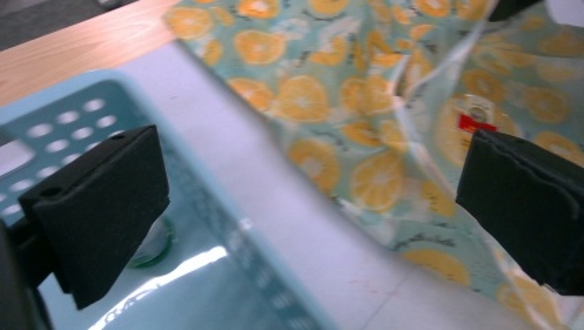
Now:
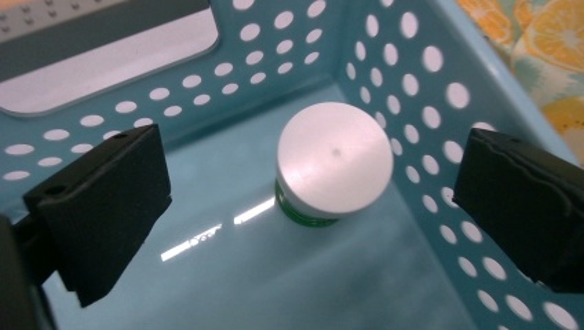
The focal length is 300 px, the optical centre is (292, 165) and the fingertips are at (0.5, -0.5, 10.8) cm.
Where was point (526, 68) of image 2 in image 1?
[276, 125]
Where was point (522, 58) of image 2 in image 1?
[273, 119]
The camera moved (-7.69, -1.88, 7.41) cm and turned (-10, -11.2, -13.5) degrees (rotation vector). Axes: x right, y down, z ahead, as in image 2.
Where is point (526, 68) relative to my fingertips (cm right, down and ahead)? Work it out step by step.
Match in image 1: (276, 125)
Lens distortion: small
Corrected for the turn = (276, 125) rotated by (10, 11.2, 13.5) degrees = (352, 74)
Shift in x = 352 − 526 = -174 px
Pixels from centre = 352 − 292 = 60 px
Depth = (focal length × move right − pixels from centre × move ahead) ÷ shift = (300 × (-7.69) − 60 × 7.41) ÷ (-174) = (-2307 − 444.6) ÷ (-174) = -2751.6 ÷ (-174) = 15.8 cm
Right of the camera ≈ 12.5 cm
Down from the camera ≈ -5.2 cm
From the fingertips = (right, down, depth) − fingertips = (12.5, -5.2, 15.8) − (0.5, -0.5, 10.8) = (12.0, -4.7, 5.0) cm
Is that point where the fingertips would close? no
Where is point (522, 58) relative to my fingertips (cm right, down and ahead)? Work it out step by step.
Match in image 1: (273, 119)
Lens distortion: small
Corrected for the turn = (273, 119) rotated by (10, 11.2, 13.5) degrees = (350, 67)
Shift in x = 350 − 522 = -172 px
Pixels from centre = 350 − 292 = 58 px
Depth = (focal length × move right − pixels from centre × move ahead) ÷ shift = (300 × (-7.69) − 58 × 7.41) ÷ (-172) = (-2307 − 429.78) ÷ (-172) = -2736.78 ÷ (-172) = 15.9 cm
Right of the camera ≈ 12.4 cm
Down from the camera ≈ -5.7 cm
From the fingertips = (right, down, depth) − fingertips = (12.4, -5.7, 15.9) − (0.5, -0.5, 10.8) = (11.9, -5.2, 5.1) cm
Is that point where the fingertips would close? no
